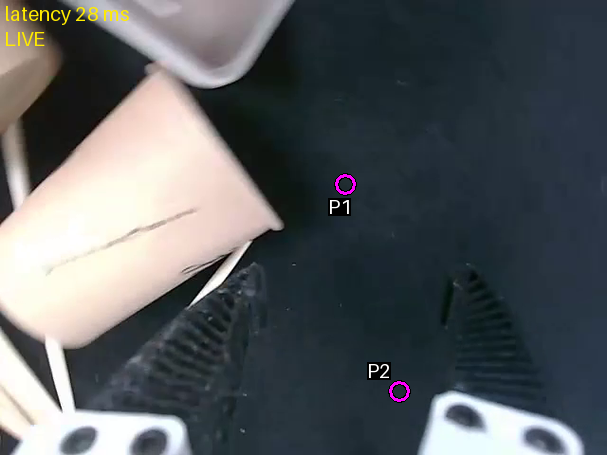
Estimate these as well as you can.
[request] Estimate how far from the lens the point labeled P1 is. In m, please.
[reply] Roughly 0.221 m.
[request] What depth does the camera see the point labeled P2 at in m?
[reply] Roughly 0.236 m.
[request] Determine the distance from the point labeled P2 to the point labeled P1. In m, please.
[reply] Roughly 0.118 m.
